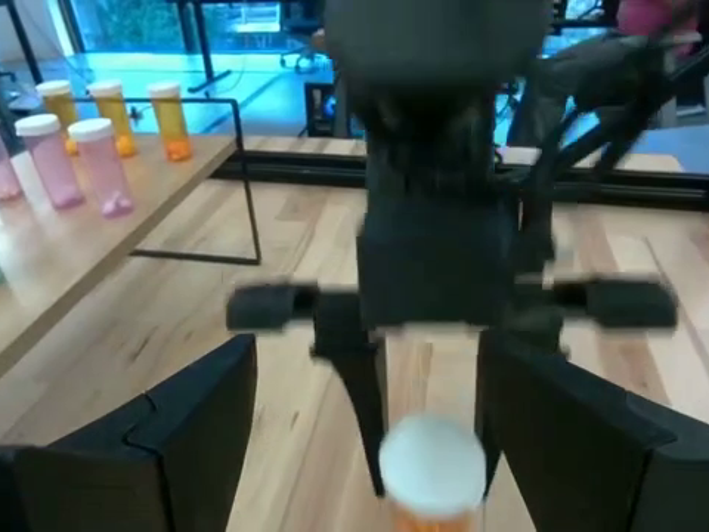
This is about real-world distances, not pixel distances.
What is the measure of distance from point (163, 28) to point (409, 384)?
463.7cm

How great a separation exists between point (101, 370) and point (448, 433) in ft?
1.05

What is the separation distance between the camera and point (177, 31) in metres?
4.10

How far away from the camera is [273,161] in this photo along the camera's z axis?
2.414 ft

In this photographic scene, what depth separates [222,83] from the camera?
3866 millimetres

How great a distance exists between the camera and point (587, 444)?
0.07 m

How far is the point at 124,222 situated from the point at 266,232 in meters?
0.28

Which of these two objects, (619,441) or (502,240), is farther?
(502,240)

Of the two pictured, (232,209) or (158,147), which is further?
(232,209)

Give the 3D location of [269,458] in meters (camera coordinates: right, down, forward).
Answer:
(-0.060, 0.136, 0.332)

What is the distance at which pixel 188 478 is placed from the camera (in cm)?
6.5

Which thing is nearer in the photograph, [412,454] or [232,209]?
[412,454]

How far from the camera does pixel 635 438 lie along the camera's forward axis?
62mm

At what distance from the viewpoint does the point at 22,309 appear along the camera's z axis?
236mm

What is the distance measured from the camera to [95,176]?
307 mm

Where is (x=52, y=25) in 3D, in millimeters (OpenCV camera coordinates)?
(-2438, -1939, 3685)

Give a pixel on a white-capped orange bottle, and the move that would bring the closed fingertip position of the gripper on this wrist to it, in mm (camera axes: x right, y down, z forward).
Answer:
(432, 473), offset (30, 68, 95)

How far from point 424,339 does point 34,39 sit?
4.41 meters
